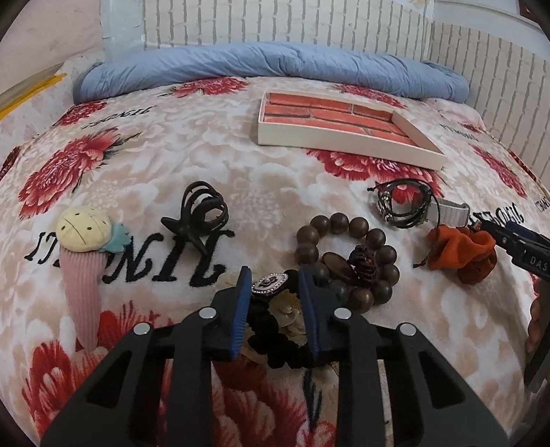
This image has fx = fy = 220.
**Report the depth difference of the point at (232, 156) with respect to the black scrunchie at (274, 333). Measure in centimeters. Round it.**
16

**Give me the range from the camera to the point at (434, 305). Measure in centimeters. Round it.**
14

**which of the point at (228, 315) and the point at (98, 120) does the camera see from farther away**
point at (98, 120)

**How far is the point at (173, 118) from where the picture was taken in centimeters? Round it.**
37

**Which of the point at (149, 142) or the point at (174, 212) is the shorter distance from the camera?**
point at (174, 212)

